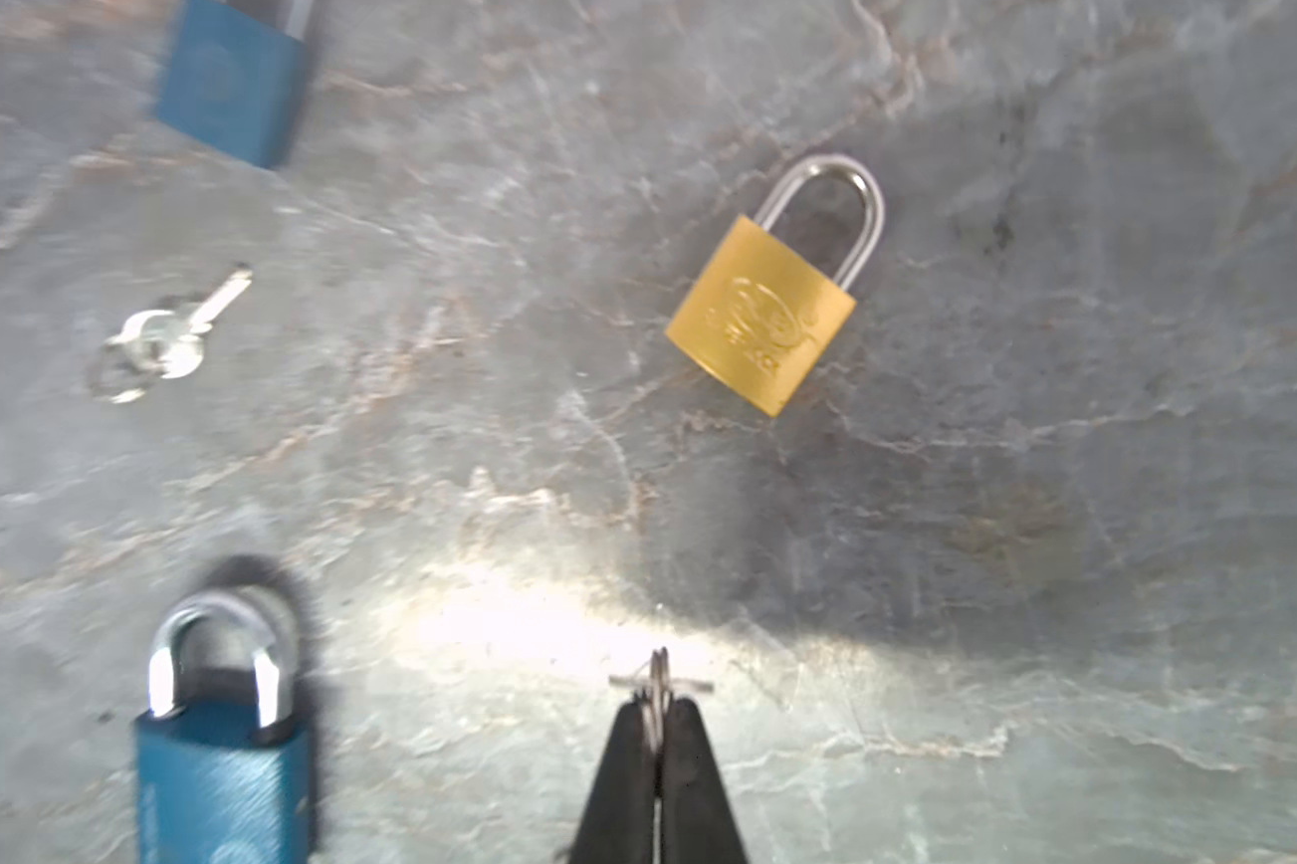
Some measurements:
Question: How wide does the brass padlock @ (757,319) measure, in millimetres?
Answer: 24 mm, roughly.

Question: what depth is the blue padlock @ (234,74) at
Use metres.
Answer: It's about 0.126 m away.

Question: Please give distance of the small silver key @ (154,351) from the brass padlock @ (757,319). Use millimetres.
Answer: 131 mm or so.

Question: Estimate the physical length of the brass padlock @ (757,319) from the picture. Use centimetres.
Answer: I make the brass padlock @ (757,319) about 4.2 cm.

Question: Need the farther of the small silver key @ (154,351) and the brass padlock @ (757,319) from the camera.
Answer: The small silver key is further away.

